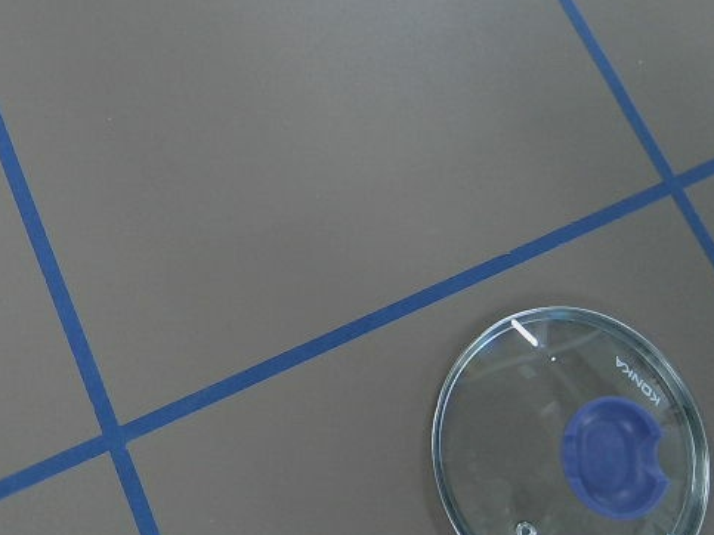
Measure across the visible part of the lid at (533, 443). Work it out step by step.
Physical size ≈ 17.6 cm
Opposite edges: (432, 443), (705, 443)
Apparent size = 705 − 432 = 273 px
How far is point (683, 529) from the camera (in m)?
0.415
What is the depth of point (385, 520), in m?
0.400
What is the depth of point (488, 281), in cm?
44.3
